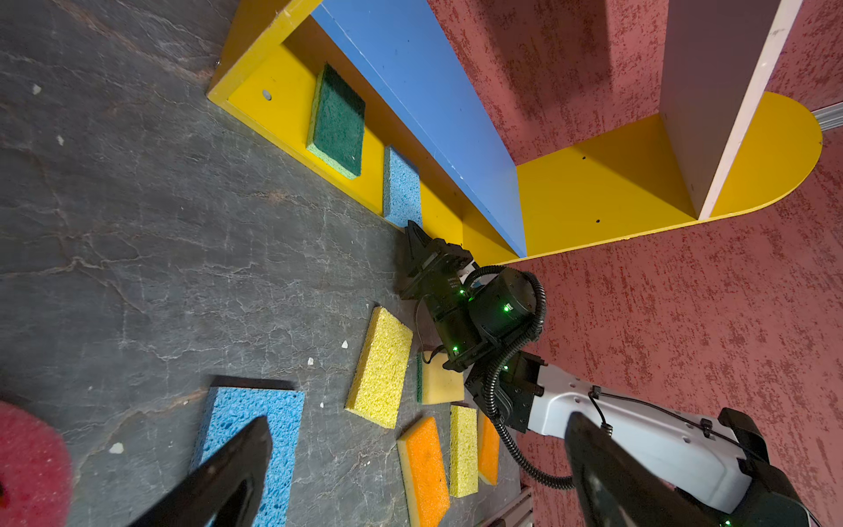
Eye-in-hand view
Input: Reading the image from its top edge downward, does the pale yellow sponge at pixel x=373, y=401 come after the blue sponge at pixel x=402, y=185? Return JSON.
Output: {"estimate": "yes"}
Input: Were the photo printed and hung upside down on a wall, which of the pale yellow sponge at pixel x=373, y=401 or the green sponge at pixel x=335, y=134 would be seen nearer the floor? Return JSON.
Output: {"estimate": "the green sponge"}
